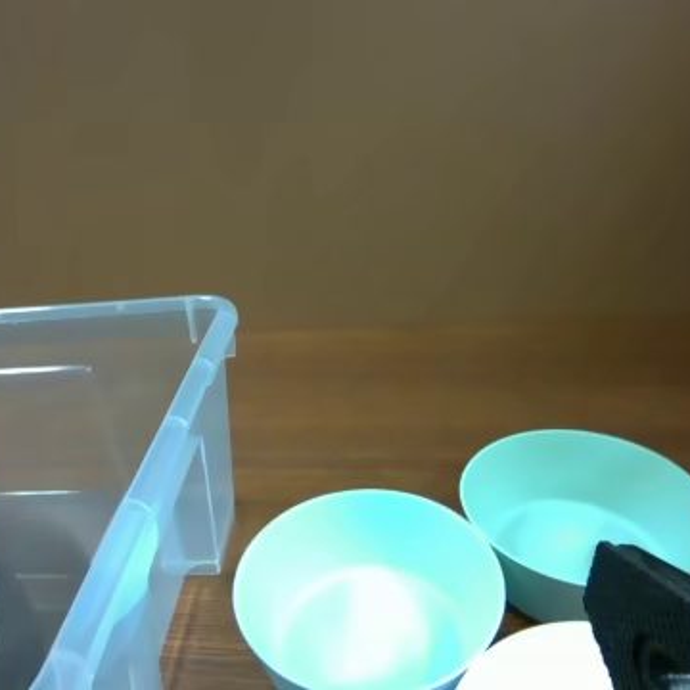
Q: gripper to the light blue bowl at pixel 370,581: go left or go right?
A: right
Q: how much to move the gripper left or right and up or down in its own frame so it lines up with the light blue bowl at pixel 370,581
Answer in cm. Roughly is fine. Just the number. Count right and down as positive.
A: 3, 18
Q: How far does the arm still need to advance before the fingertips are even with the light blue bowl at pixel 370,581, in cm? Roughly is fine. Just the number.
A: 17
